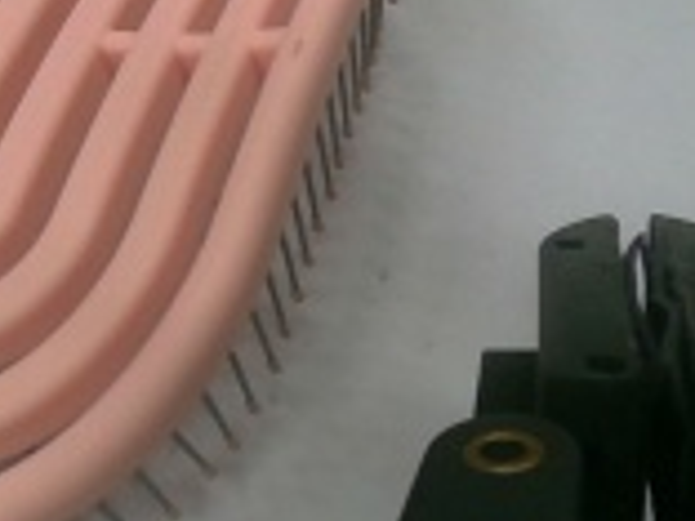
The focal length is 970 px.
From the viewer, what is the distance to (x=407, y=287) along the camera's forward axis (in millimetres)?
138

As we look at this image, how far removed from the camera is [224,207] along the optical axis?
0.104 metres

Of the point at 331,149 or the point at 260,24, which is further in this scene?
the point at 331,149

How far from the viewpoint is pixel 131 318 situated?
0.102 meters

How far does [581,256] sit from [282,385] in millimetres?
51

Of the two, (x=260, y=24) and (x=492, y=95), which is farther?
(x=492, y=95)

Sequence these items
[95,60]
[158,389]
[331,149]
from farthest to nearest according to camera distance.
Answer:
[331,149] > [95,60] > [158,389]

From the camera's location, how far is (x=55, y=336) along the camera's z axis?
4.07 inches

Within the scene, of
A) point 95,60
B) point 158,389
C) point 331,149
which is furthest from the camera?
point 331,149

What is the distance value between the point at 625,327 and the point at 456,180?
2.62 inches

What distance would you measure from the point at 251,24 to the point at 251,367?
0.149ft

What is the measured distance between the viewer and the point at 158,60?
0.117 m

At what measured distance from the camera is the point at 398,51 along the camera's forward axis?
0.161 m

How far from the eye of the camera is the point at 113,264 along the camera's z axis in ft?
0.343

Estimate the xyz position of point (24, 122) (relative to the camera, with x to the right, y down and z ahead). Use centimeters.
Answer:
(-3.5, -1.5, 11.7)

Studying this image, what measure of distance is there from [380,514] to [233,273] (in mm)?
39

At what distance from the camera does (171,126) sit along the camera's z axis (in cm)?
11.0

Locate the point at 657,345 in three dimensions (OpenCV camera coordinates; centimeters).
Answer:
(2.9, 0.8, 8.6)

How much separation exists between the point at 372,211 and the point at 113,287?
50mm

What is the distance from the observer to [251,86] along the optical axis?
113 mm

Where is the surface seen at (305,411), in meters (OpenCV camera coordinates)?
(-0.005, 0.020, 0.130)

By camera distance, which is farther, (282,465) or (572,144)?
(572,144)

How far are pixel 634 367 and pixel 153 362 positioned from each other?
0.155ft
